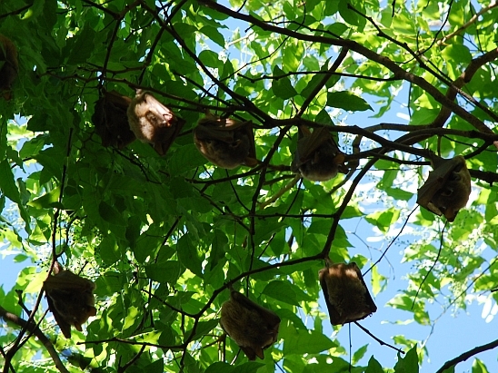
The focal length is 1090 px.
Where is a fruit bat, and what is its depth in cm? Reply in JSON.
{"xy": [69, 299], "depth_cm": 241.4}
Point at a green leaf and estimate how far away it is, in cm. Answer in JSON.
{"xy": [347, 102], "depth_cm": 253.3}
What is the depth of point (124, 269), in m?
2.73
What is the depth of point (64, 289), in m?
2.41
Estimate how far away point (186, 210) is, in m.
2.62
